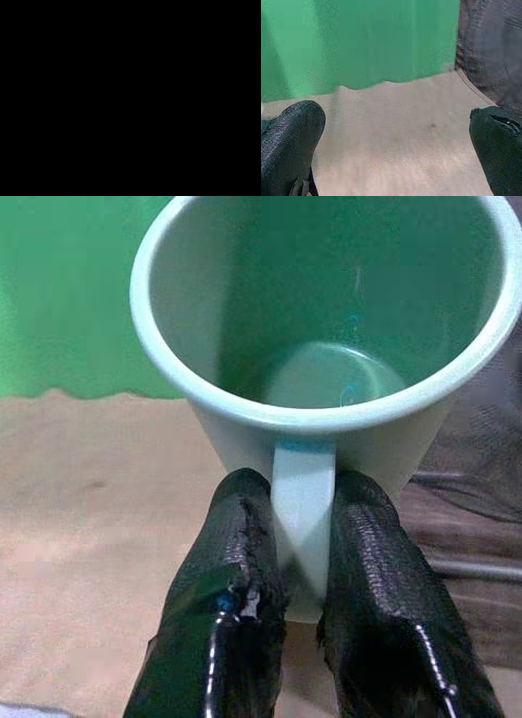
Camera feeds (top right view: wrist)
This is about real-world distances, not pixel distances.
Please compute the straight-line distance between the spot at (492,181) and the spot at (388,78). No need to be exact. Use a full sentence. The actual distance between the spot at (492,181) and the spot at (388,78) is close to 14 inches.
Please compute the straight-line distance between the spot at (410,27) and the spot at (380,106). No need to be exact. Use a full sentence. The actual distance between the spot at (410,27) and the spot at (380,106) is close to 6 inches.
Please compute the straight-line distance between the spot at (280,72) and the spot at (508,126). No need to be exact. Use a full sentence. The actual distance between the spot at (280,72) and the spot at (508,126) is close to 15 inches.
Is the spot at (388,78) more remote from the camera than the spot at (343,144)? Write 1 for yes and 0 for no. 1
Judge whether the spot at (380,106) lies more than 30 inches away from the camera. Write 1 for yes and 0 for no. 0
